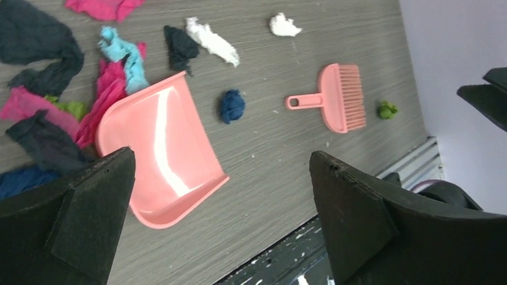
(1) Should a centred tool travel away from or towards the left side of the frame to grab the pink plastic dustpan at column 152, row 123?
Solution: towards
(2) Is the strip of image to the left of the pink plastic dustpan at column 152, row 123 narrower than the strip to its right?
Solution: yes
